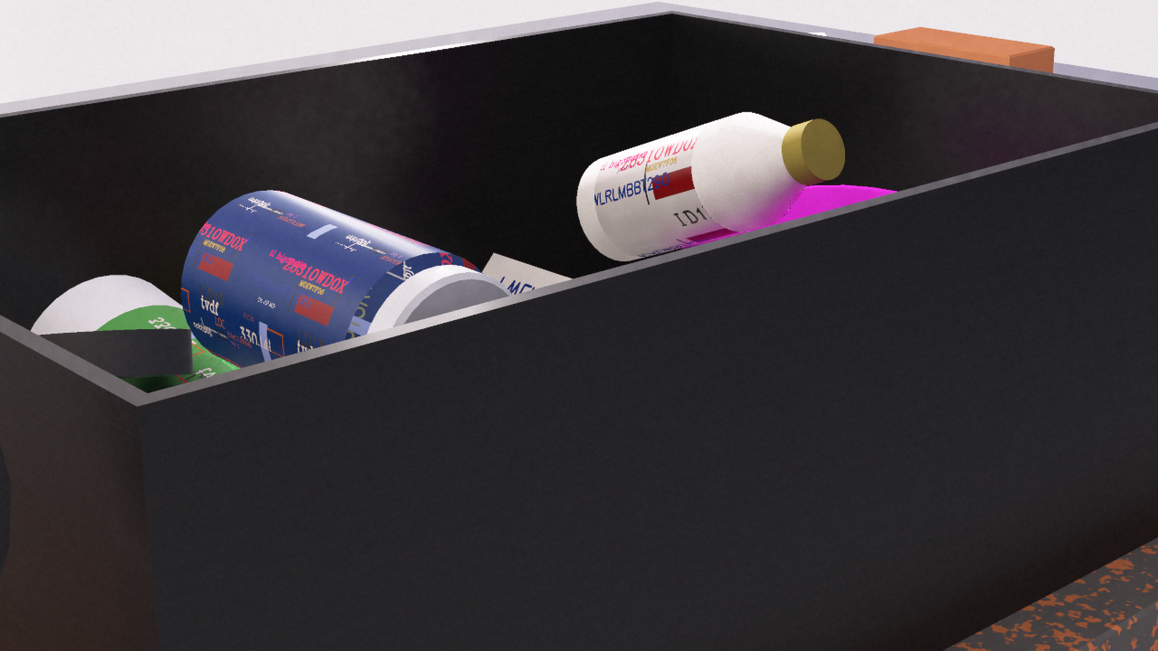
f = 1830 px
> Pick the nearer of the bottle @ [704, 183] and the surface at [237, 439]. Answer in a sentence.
Looking at the bottle @ [704, 183] and the surface at [237, 439], the camera sits closer to the surface at [237, 439].
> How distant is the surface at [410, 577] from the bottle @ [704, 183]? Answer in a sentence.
A string stretched from the bottle @ [704, 183] to the surface at [410, 577] would measure 35.4 centimetres.
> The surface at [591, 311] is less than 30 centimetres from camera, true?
No.
